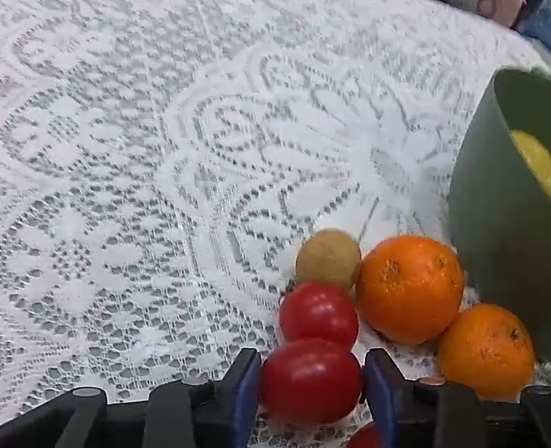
[request] Is the red tomato at (311, 381) nearer the camera than point (279, 329), or is it the reverse? Return JSON.
[reply] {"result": "red tomato at (311, 381)"}
[request] Next, the distance between the red tomato at (311, 381) and the smaller orange at (487, 349). Give it in meters. Return JSON.
[reply] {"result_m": 0.087}
[request] What's the range from the camera to the larger orange at (410, 287)? Give it in meters. Return JSON.
[reply] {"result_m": 0.187}
[request] Can you tell me which is farther away, point (79, 398) or point (48, 171)? Return JSON.
[reply] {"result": "point (48, 171)"}
